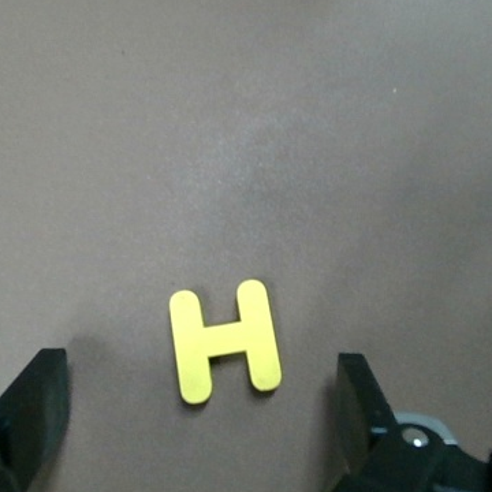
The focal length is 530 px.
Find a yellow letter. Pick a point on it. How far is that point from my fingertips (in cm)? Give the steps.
Where the fingertips would meet: at (201, 385), depth: about 16.4 cm
Yellow letter: at (250, 335), depth: about 15.4 cm
Ahead = object depth - fingertip depth = 15.4 - 16.4 = -1.0 cm
Right of the fingertips: about 1.5 cm
Down from the fingertips: about -1.8 cm
Straight-line distance = sqrt(ahead^2 + right^2 + down^2) = sqrt((-1.0)^2 + 1.5^2 + (-1.8)^2) = 2.5 cm
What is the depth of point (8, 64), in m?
0.19
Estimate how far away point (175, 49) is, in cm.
19.2
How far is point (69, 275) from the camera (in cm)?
16.4
